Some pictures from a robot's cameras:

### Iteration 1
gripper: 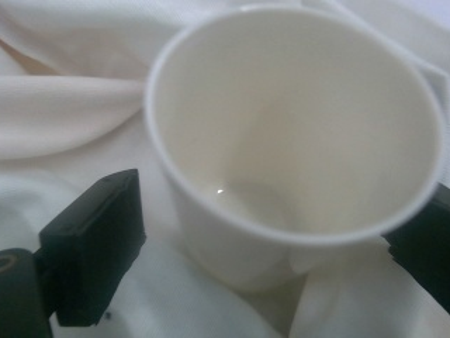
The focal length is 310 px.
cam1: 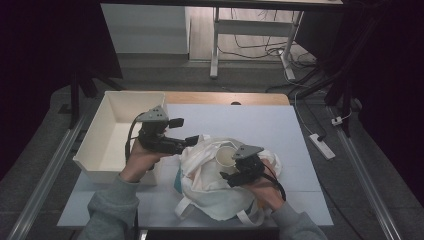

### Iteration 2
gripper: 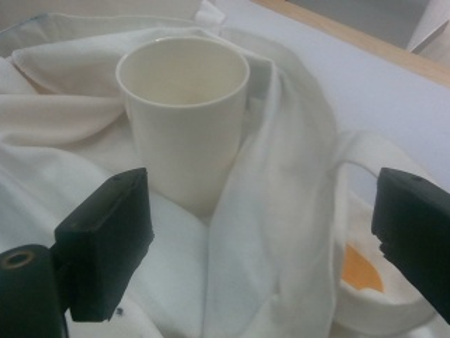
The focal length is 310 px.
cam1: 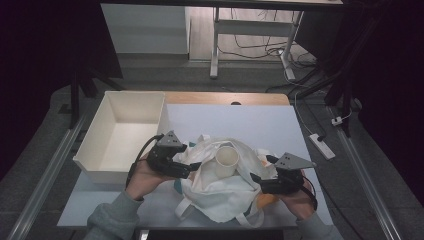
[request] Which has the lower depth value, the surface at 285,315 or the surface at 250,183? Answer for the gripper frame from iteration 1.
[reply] The surface at 285,315
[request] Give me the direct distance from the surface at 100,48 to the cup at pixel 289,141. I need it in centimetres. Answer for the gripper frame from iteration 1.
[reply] 9.5 cm
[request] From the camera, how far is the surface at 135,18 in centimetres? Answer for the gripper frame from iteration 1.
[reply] 12.3 cm
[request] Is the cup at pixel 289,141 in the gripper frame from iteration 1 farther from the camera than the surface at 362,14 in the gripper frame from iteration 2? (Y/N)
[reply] N
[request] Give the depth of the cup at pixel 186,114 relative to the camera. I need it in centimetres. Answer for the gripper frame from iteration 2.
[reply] 14.8 cm
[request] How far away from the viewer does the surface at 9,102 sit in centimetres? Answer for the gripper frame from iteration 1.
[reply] 12.9 cm
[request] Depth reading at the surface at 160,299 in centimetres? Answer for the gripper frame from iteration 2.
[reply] 16.7 cm
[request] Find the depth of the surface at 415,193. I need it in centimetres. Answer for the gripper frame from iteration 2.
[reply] 7.7 cm
